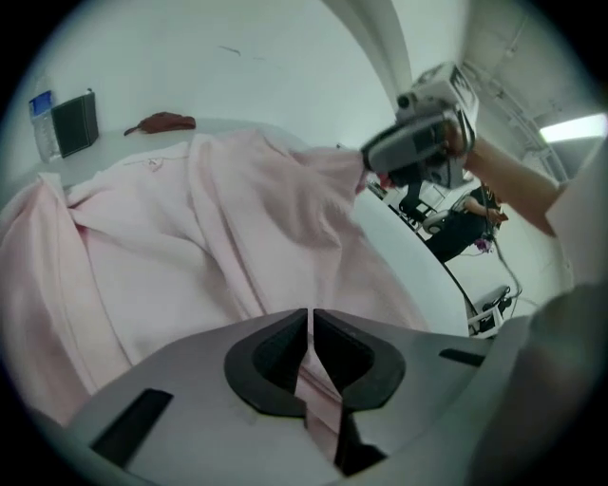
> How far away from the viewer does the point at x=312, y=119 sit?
Roughly 618 mm
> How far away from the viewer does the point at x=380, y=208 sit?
Roughly 373 mm
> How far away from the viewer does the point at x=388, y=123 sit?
Roughly 1165 mm
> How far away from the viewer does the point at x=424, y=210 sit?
Roughly 1953 mm
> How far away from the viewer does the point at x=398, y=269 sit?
Roughly 227 mm
